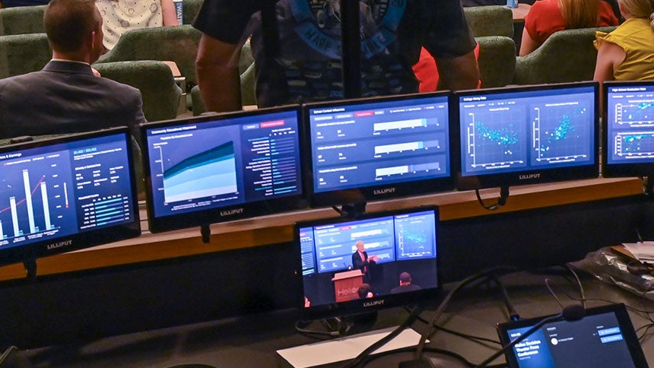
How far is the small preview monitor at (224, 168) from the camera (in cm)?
270.7
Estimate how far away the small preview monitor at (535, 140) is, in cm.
300.0
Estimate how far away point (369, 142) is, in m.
2.87
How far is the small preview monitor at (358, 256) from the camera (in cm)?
270.1
